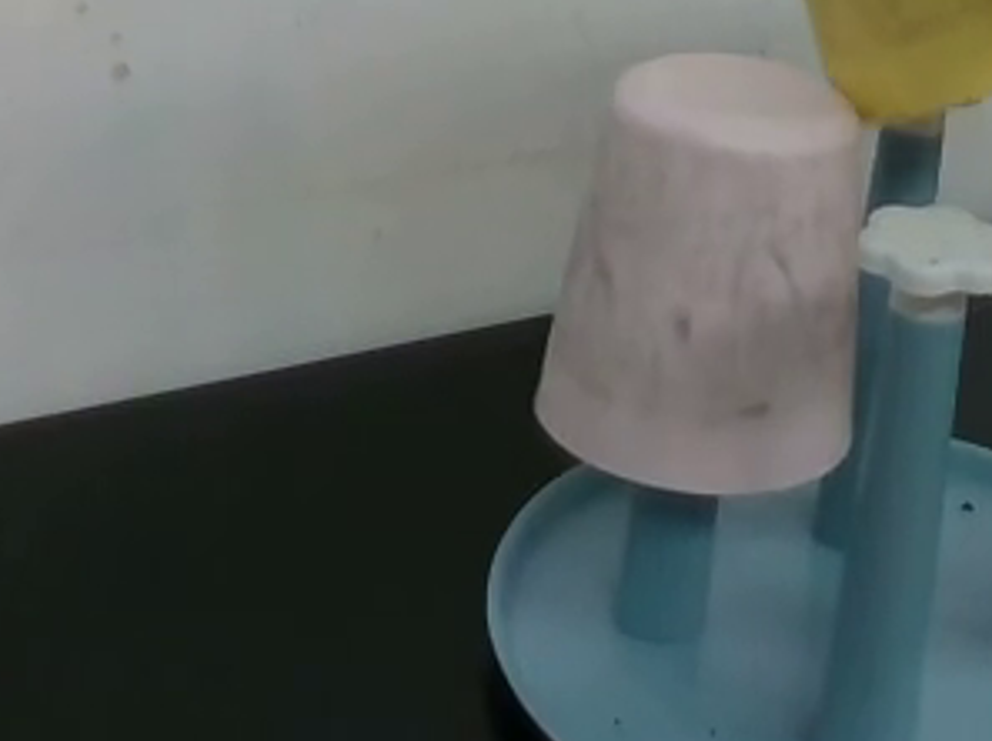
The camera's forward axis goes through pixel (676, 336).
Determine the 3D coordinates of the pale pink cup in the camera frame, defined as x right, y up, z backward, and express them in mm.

6, -1, -469

